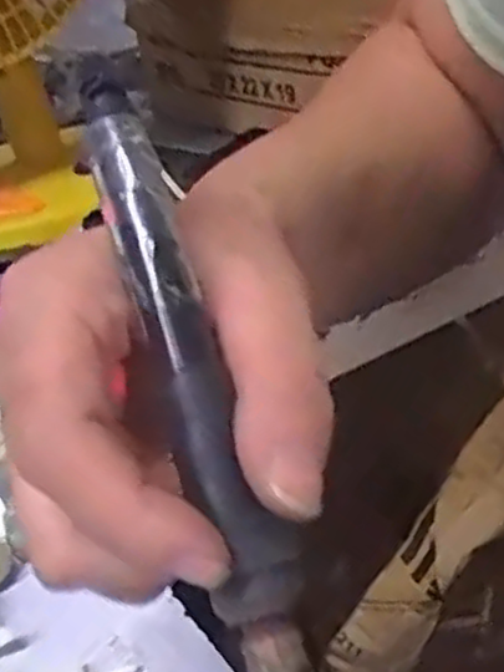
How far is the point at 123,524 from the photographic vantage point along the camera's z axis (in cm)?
17.2

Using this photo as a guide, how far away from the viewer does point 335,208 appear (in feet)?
1.014

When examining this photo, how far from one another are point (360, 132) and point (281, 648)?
0.212m

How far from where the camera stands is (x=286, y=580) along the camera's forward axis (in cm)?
18.4

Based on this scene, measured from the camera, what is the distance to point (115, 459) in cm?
17.6

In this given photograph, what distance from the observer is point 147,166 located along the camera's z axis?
0.214 m

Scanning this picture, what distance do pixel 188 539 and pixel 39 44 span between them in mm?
502

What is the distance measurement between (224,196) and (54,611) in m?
0.184

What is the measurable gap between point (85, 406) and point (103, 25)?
66.1 cm

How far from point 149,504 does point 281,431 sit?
3.2cm

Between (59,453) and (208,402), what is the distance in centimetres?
3.5

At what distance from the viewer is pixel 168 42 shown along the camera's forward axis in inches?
30.12

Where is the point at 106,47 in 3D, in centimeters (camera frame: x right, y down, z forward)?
(-11.9, -22.8, 79.6)

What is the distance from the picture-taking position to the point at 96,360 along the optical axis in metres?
0.188

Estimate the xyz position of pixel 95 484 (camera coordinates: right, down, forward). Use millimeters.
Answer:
(-30, 28, 173)

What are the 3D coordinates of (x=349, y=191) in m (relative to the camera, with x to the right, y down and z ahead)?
(0.032, -0.046, 0.317)

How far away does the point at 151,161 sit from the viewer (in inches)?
8.47

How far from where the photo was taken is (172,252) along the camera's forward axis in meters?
0.207
